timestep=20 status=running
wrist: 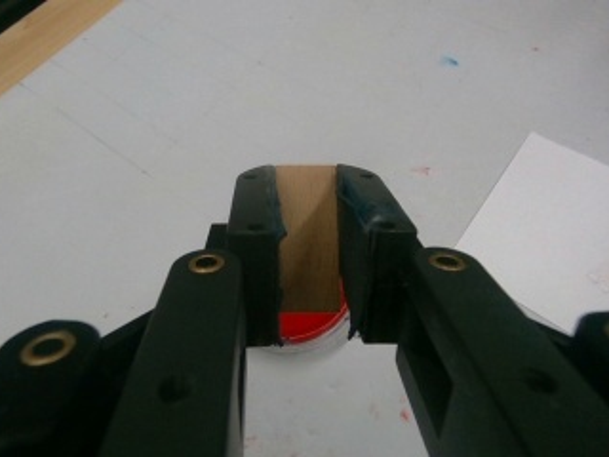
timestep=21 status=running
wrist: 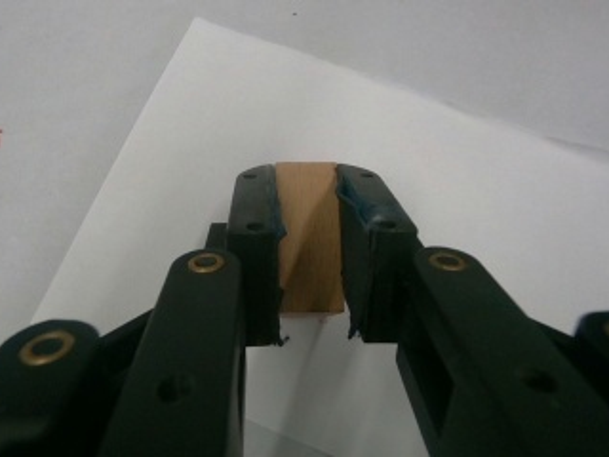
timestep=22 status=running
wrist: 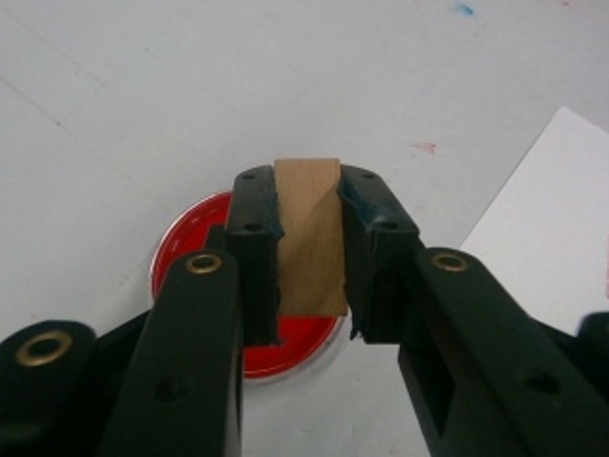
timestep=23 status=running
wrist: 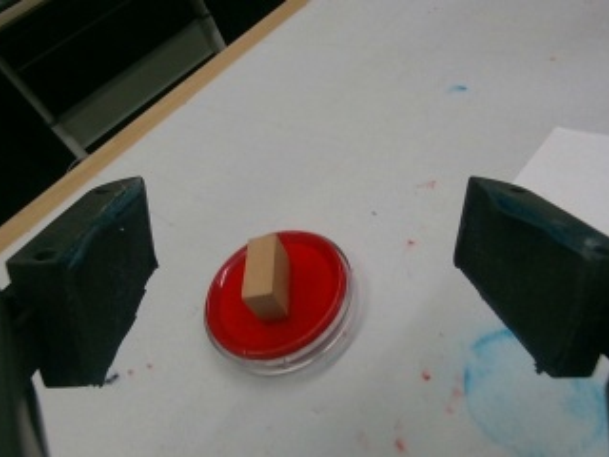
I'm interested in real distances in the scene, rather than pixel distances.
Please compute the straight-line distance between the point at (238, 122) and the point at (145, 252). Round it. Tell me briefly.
About 29 centimeters apart.
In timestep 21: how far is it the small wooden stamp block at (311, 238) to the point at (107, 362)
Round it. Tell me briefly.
About 5 centimeters, straight-line.
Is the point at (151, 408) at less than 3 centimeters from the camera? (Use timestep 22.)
Nope.
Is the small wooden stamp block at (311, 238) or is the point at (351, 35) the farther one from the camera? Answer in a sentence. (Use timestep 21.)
The farther one is the point at (351, 35).
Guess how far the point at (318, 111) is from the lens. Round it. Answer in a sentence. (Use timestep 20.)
The camera is 29 centimeters from the point at (318, 111).
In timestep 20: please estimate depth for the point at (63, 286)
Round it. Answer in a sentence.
It's 24 centimeters away.
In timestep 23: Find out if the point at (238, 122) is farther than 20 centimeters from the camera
Yep.
